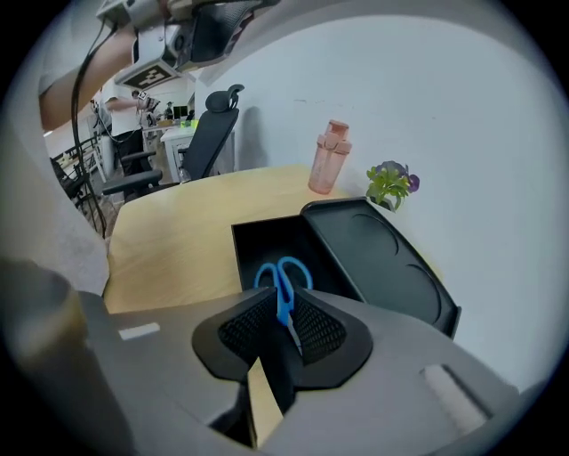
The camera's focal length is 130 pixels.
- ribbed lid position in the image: Not in view.
- nearest pick (the spot at pixel (327, 110), the lid at (381, 259)): lid at (381, 259)
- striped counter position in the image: No striped counter visible.
- camera proximity the spot at pixel (318, 115) vs the spot at pixel (202, 247): spot at pixel (202, 247)
